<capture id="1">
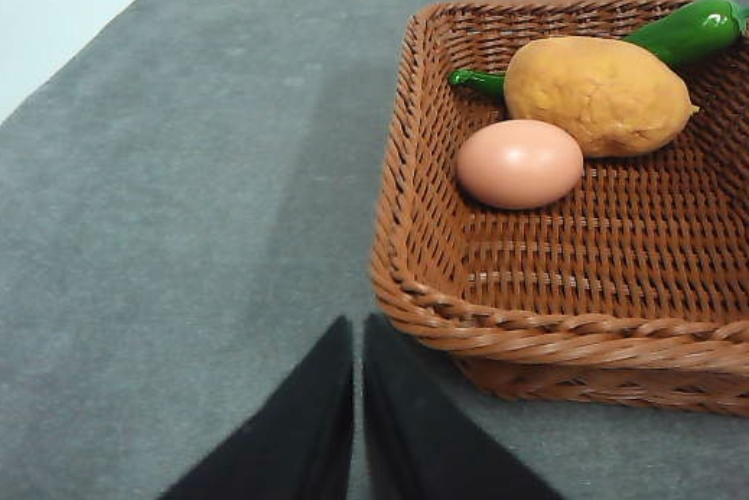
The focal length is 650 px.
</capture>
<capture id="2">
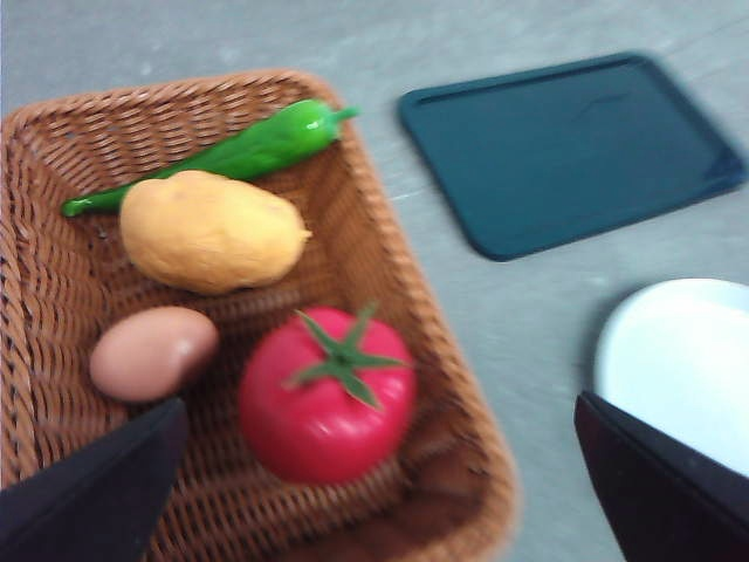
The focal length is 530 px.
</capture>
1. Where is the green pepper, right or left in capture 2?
left
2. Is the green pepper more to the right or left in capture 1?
right
